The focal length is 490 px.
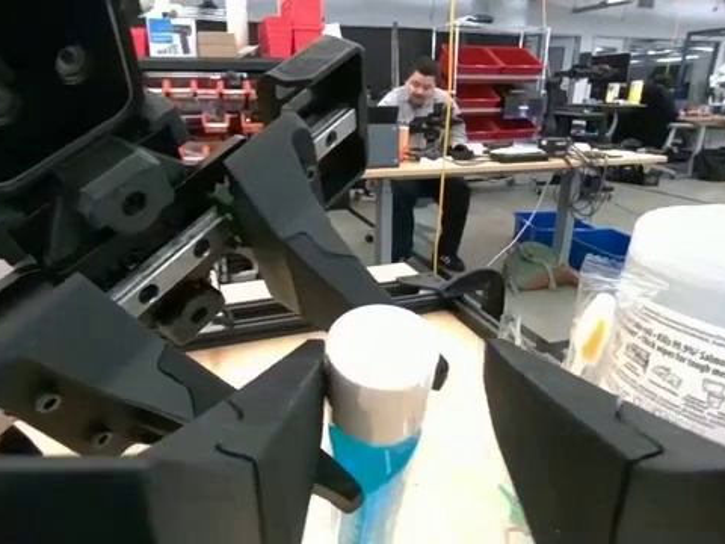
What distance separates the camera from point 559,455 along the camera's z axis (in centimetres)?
7.4

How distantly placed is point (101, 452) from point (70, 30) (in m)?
0.103

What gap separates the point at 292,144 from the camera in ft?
0.436

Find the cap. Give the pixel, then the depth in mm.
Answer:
[382, 358], 93 mm

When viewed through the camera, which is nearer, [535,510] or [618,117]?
[535,510]

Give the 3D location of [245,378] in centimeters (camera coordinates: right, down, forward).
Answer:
(-11.8, 10.7, 48.7)

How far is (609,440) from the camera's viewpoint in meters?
0.062

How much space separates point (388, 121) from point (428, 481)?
1959 mm

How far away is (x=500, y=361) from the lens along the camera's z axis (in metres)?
0.096

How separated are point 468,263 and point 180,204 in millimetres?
2932

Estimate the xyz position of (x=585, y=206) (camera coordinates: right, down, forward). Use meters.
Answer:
(1.456, -0.429, 3.193)

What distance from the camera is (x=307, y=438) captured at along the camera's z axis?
8.5 cm

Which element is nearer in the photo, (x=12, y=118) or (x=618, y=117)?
(x=12, y=118)

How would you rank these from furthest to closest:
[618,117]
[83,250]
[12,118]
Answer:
[618,117] > [83,250] > [12,118]

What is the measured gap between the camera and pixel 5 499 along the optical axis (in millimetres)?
35

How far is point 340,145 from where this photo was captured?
189 mm

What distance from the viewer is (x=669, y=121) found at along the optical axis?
179.42 inches

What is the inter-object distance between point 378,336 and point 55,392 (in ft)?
0.240
